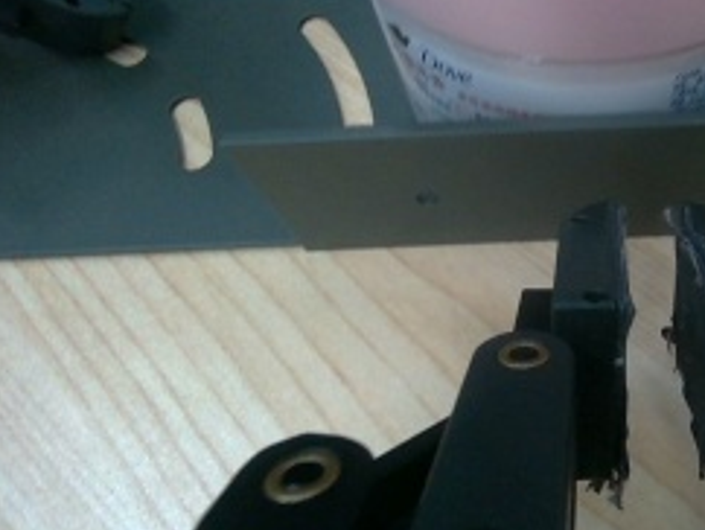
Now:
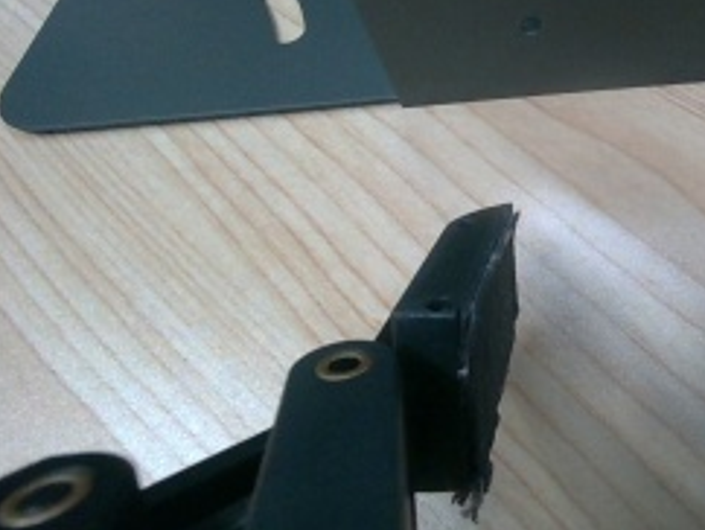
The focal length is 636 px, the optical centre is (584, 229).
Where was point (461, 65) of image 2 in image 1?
[319, 226]
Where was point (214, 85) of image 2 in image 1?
[74, 219]
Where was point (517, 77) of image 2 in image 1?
[376, 234]
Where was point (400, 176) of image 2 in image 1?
[258, 332]
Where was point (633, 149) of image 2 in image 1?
[486, 312]
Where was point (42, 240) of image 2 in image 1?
out of view
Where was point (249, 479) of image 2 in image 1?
on the gripper
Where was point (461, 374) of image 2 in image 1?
on the gripper
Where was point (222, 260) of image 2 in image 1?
[70, 423]
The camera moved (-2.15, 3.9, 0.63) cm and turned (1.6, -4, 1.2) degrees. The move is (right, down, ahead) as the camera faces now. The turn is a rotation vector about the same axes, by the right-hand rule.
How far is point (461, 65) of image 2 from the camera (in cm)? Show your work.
Same point in image 1: (319, 226)
Lens distortion: small
Without the rotation = (319, 226) rotated by (-1.6, 4, -1.2) degrees = (370, 249)
Shift in y = 249 - 65 = 184 px
Pixels from centre = 249 - 229 = 20 px
Depth = (focal length * move down - pixels from centre * move ahead) / shift = (636 * 3.9 - 20 * 0.63) / 184 = (2480.4 - 12.6) / 184 = 2467.8 / 184 = 13.4 cm
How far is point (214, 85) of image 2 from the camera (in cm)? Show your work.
Same point in image 1: (74, 219)
Lens distortion: small
Without the rotation = (74, 219) rotated by (-1.6, 4, -1.2) degrees = (143, 247)
Shift in y = 247 - 85 = 162 px
Pixels from centre = 247 - 229 = 18 px
Depth = (focal length * move down - pixels from centre * move ahead) / shift = (636 * 3.9 - 18 * 0.63) / 162 = (2480.4 - 11.34) / 162 = 2469.06 / 162 = 15.2 cm
